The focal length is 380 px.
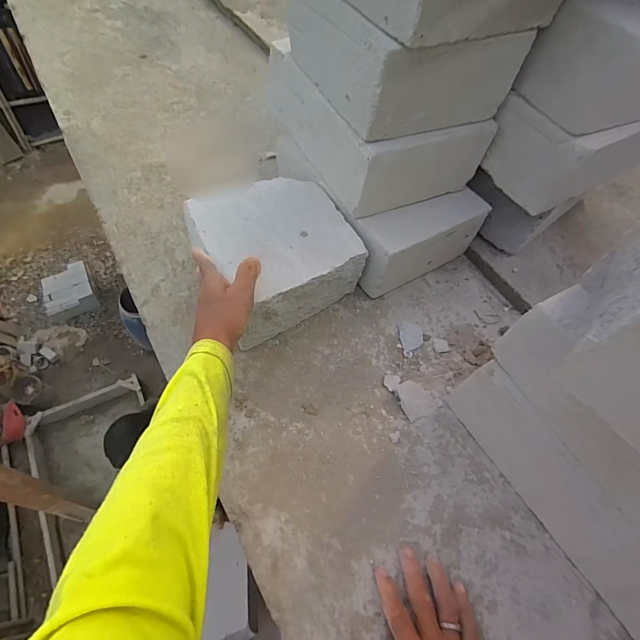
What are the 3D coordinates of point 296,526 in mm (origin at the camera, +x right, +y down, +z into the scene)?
(-26, 230, 413)

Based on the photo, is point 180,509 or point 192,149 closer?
point 180,509

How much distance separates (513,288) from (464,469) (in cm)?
30.2

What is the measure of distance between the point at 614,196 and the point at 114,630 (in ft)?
3.314

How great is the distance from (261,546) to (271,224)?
39.5cm

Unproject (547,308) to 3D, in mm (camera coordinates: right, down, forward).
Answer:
(208, -10, 367)

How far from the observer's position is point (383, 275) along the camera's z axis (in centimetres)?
54.9

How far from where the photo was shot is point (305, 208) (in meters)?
0.547

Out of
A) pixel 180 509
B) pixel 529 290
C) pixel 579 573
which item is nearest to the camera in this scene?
pixel 180 509

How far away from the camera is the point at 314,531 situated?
41.4 centimetres

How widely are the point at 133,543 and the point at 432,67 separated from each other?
1.654 ft

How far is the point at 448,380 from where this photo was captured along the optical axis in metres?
0.534

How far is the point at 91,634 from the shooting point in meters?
0.178

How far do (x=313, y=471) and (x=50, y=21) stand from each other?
128.6cm

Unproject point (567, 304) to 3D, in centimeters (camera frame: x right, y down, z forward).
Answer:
(22.7, -1.3, 36.8)

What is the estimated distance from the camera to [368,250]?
53.4 cm

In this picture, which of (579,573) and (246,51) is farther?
(246,51)

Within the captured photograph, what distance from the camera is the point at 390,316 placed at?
58.8 cm

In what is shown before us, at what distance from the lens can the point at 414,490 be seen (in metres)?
0.450

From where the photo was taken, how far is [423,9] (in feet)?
1.210

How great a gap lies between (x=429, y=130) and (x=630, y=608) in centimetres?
55.8

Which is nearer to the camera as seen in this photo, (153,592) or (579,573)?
(153,592)

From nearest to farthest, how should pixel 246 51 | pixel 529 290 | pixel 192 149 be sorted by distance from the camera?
pixel 529 290 < pixel 192 149 < pixel 246 51
